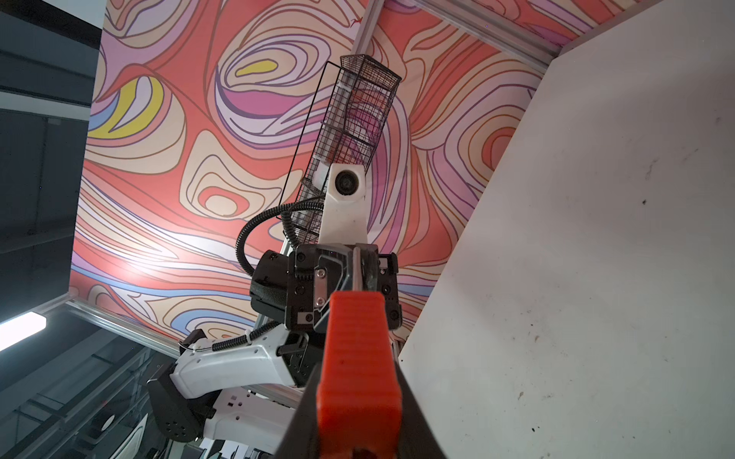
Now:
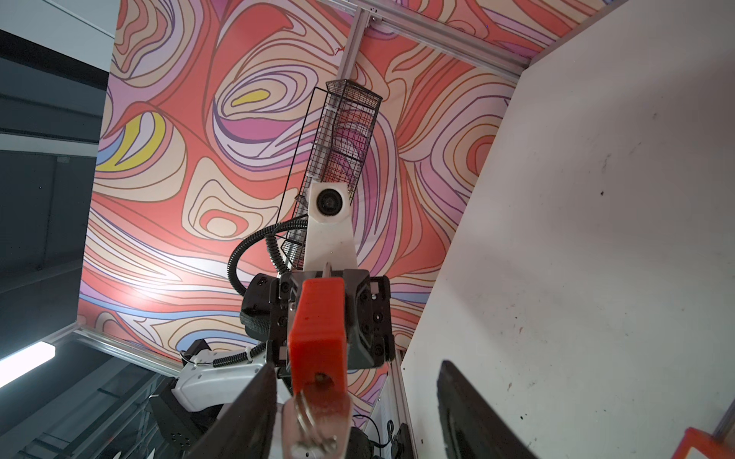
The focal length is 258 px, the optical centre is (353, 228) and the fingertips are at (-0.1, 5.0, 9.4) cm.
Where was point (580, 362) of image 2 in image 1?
[606, 382]
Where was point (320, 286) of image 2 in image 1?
[355, 305]
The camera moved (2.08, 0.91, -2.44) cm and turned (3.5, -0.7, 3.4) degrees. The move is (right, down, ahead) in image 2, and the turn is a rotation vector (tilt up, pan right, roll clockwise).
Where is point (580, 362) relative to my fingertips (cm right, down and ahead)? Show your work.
In image 1: (606, 382)
Lens distortion: small
Without the rotation = (606, 382) rotated by (-3.5, 0.7, -3.4) degrees = (632, 390)
Disparity in x = 632 − 580 = 52 px
Pixels from centre = 632 − 353 = 279 px
Depth = (focal length × move right − pixels from centre × move ahead) ÷ disparity = (258 × 2.08 − 279 × (-2.44)) ÷ 52 = (536.64 − (-680.76)) ÷ 52 = 1217.4 ÷ 52 = 23.4 cm
Right of the camera ≈ 20.7 cm
Down from the camera ≈ 11.5 cm
Offset = (right, down, depth) − fingertips = (20.7, 11.5, 23.4) − (-0.1, 5.0, 9.4) = (20.8, 6.5, 14.0) cm
Would the fingertips close on that exact spot? no
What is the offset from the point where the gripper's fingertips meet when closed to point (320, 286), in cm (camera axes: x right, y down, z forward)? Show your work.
In image 1: (355, 305)
Lens distortion: small
Without the rotation = (355, 305) rotated by (-3.5, 0.7, -3.4) degrees = (363, 322)
Disparity in x = 363 − 320 = 43 px
Pixels from centre = 363 − 353 = 10 px
Depth = (focal length × move right − pixels from centre × move ahead) ÷ disparity = (258 × 2.08 − 10 × (-2.44)) ÷ 43 = (536.64 − (-24.4)) ÷ 43 = 561.04 ÷ 43 = 13.0 cm
Right of the camera ≈ -1.6 cm
Down from the camera ≈ 2.7 cm
Offset = (right, down, depth) − fingertips = (-1.6, 2.7, 13.0) − (-0.1, 5.0, 9.4) = (-1.5, -2.3, 3.6) cm
Would the fingertips close on that exact spot? no
